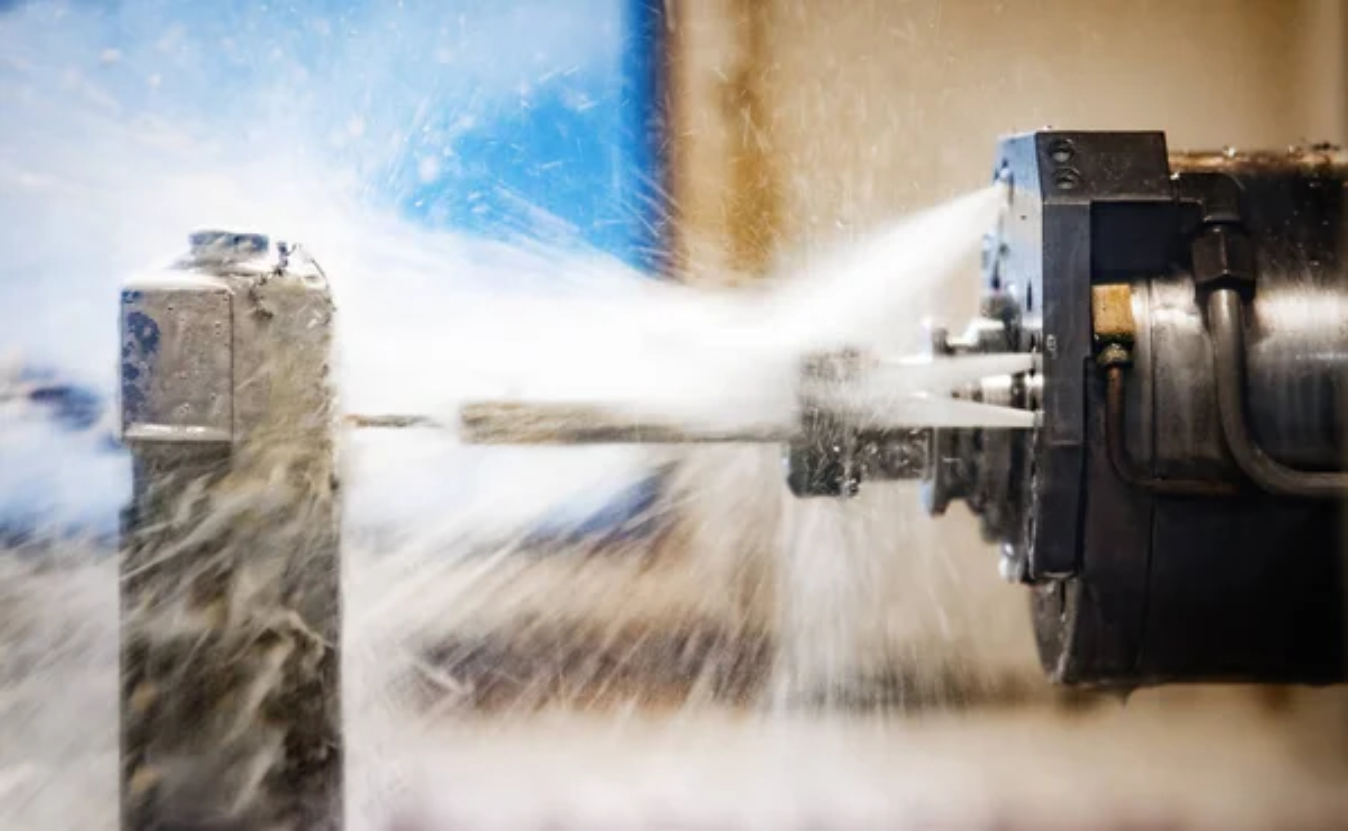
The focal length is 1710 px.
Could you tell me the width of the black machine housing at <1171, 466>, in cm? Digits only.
25.0
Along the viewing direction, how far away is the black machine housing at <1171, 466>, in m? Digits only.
0.775
